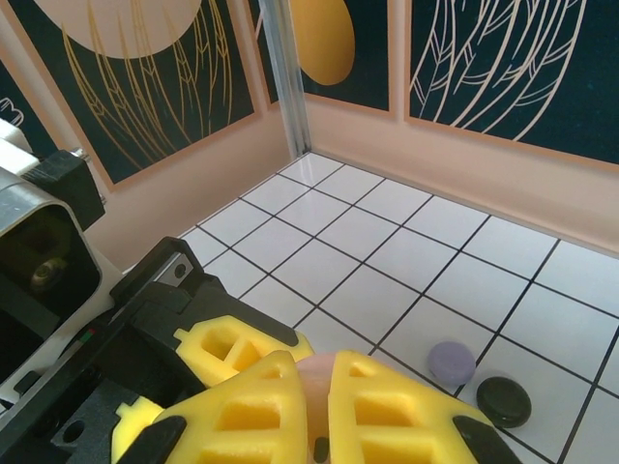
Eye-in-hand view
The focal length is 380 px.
Q: Is the spot at pixel x=256, y=235 in front of the spot at pixel x=505, y=381, as seen from the camera? True or false?
A: false
Q: Estimate the true distance between the spot at pixel x=283, y=305 and the spot at pixel x=455, y=414. No need to be exact.
A: 0.47 meters
Q: which is deeper the spot at pixel x=283, y=305 or the spot at pixel x=130, y=423
A: the spot at pixel x=283, y=305
Q: Compared with the spot at pixel x=455, y=414, is the spot at pixel x=50, y=418 closer to the camera? True or false?
A: false
